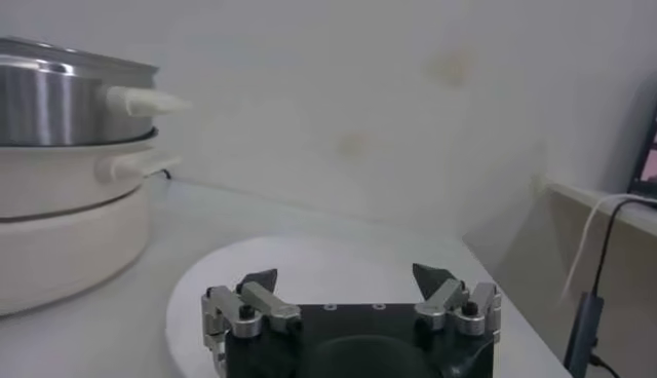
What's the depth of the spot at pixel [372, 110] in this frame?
Maybe 65.5 centimetres.
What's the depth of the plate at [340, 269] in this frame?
Maybe 45.6 centimetres.
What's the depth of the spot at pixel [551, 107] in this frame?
Maybe 63.8 centimetres.
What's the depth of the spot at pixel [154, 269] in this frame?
Maybe 39.3 centimetres.
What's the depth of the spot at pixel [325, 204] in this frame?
Maybe 70.4 centimetres.
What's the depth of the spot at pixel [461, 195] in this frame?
Maybe 68.8 centimetres.
